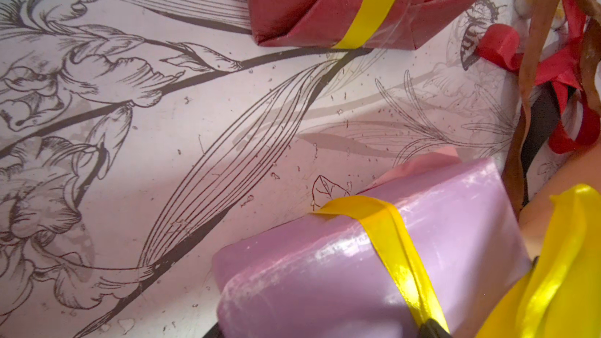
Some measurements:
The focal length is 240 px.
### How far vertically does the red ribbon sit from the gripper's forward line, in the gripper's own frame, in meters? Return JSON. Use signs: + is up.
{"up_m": 0.093}

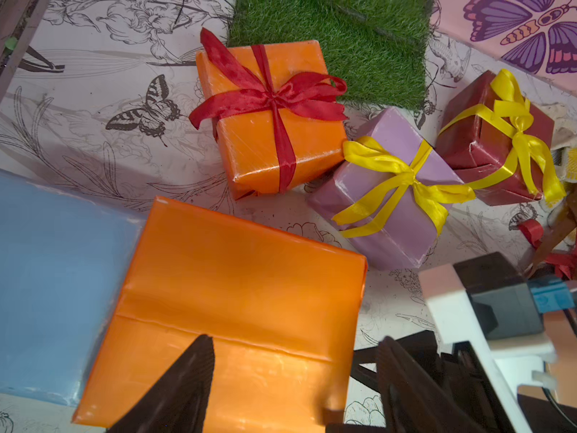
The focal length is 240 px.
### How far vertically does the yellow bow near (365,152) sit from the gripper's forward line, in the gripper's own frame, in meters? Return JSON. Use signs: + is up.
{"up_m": 0.025}

